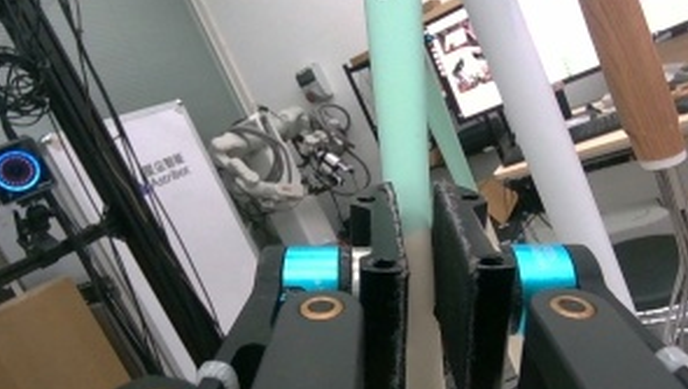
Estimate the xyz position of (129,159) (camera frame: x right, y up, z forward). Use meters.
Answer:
(-0.619, 0.101, 1.491)

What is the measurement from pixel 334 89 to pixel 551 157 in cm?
332.9

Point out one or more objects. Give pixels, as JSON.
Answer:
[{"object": "mint-and-cream spoon", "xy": [404, 220]}]

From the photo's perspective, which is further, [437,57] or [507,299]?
[437,57]

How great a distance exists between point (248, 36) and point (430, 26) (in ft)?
7.23

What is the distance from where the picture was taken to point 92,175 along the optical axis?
142.8 cm

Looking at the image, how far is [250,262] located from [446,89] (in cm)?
139.9

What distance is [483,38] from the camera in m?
0.19

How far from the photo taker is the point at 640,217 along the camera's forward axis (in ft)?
7.14

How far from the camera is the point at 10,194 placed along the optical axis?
1187 mm

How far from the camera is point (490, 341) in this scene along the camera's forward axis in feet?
0.25

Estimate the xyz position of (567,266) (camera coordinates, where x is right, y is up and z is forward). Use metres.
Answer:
(0.036, -0.012, 0.080)

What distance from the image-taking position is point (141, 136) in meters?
2.27

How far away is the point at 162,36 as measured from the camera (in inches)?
135.47

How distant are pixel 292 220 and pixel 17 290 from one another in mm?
1511

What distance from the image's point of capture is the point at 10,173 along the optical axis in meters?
1.19

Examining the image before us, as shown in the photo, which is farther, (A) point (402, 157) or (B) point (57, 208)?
(B) point (57, 208)

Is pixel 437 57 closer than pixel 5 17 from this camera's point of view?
No
